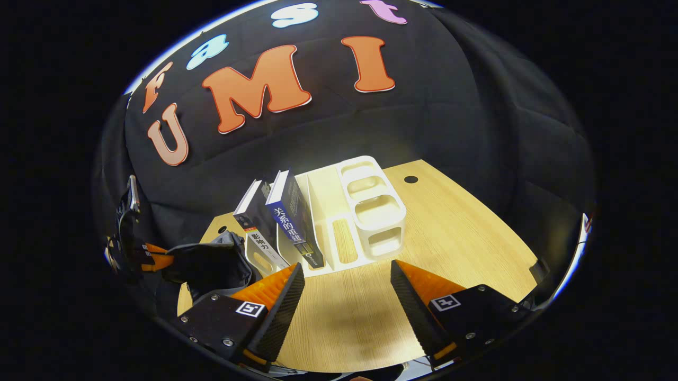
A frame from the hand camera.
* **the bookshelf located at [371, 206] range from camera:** 0.360 m
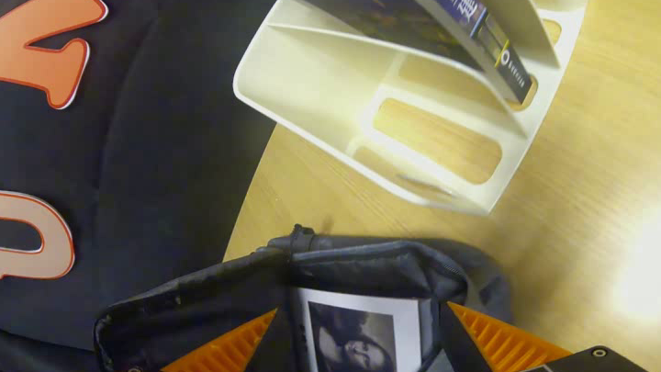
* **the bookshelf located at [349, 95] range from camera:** 0.367 m
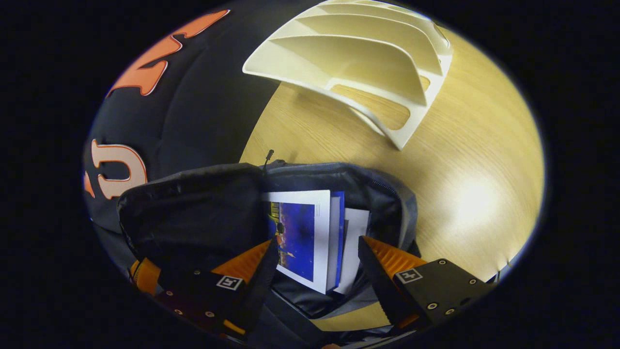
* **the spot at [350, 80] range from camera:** 0.250 m
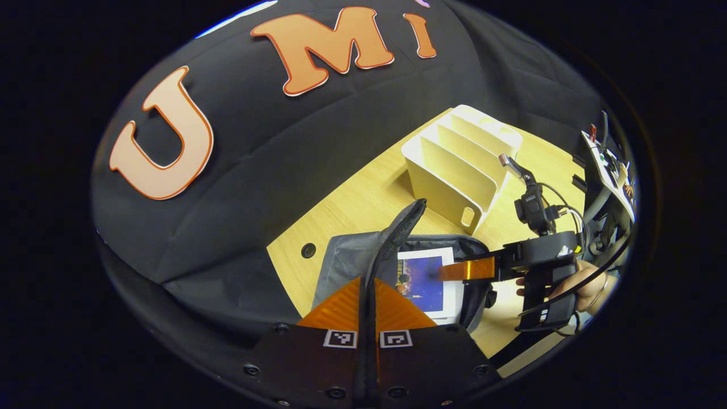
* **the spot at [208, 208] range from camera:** 0.367 m
